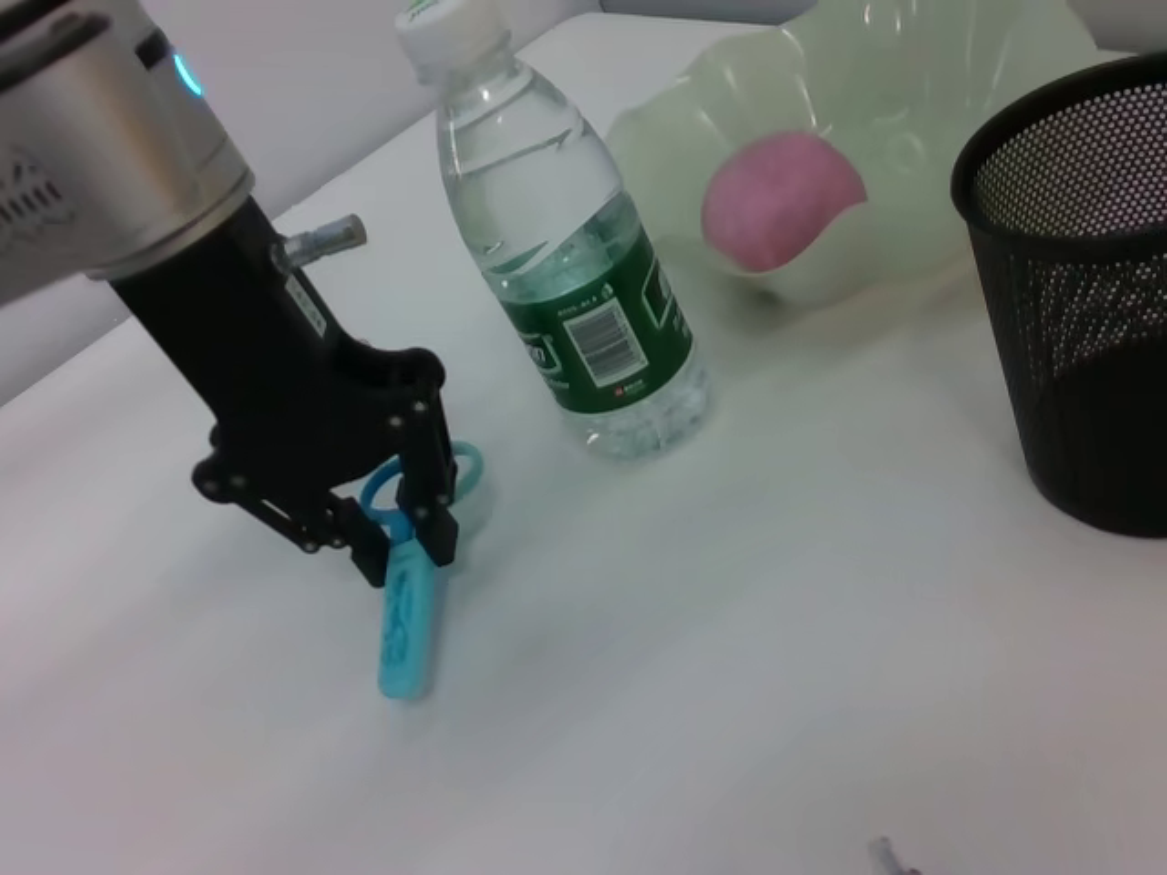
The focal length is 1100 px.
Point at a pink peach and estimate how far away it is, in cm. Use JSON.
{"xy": [783, 199], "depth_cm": 42.7}
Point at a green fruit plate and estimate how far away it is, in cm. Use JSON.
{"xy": [912, 110], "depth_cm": 52.0}
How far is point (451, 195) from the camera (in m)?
0.37
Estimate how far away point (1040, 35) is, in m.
0.45
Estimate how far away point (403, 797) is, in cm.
34.9
